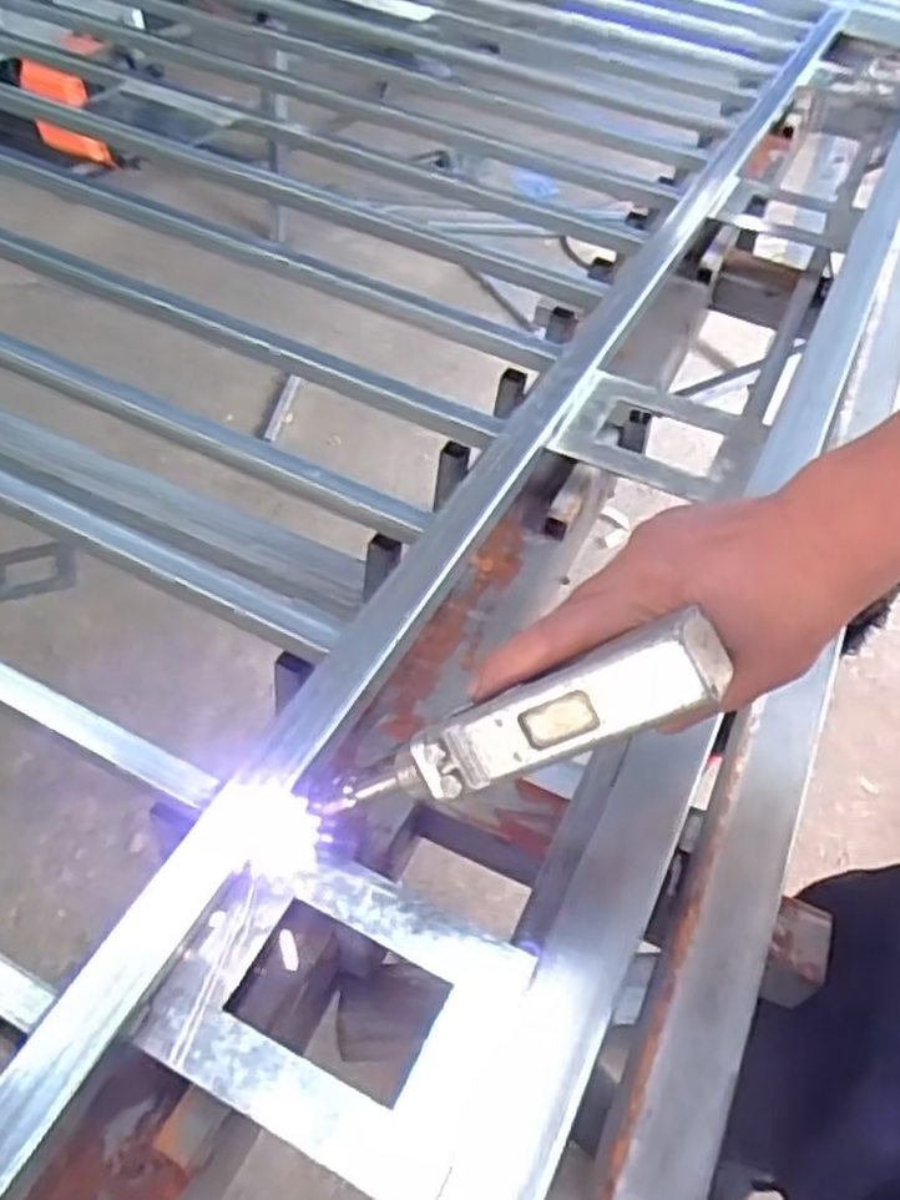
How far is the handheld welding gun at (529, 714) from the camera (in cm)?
38.6
